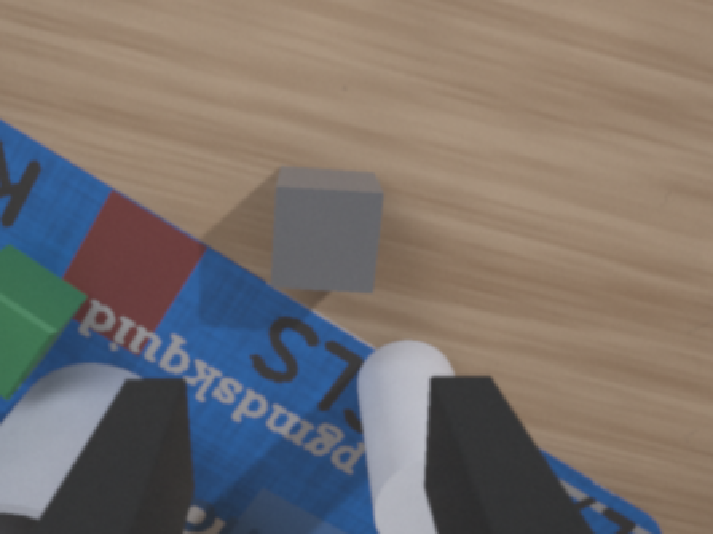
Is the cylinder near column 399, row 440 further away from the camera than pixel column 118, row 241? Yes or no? no
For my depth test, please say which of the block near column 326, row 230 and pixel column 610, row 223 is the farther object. pixel column 610, row 223
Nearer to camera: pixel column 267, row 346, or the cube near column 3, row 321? the cube near column 3, row 321
